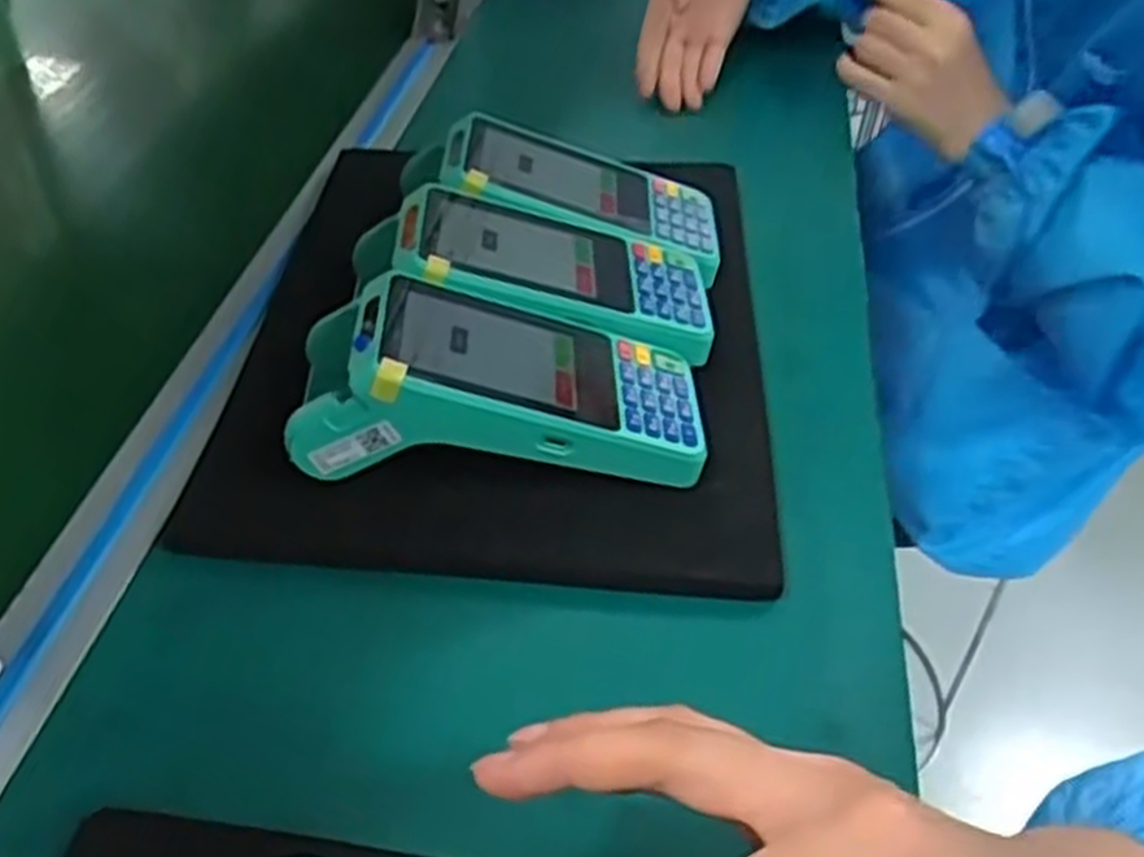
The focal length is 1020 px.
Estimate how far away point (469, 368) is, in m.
0.40
